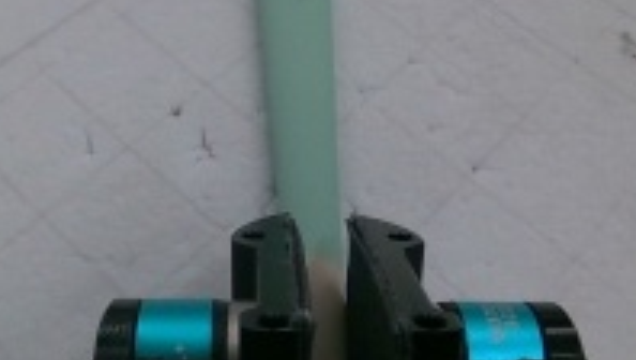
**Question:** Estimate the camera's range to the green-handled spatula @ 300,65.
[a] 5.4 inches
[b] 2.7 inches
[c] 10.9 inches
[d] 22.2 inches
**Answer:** a

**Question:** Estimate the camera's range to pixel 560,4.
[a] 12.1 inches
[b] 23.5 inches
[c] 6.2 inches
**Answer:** c

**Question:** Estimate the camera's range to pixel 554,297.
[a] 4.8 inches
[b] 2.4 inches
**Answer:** a

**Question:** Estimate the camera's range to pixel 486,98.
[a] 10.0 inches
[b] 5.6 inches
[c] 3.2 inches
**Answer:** b

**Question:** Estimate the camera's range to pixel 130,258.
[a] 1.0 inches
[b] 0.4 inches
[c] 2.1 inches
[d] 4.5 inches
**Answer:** d

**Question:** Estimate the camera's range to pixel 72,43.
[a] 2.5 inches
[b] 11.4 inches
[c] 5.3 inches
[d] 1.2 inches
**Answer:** c

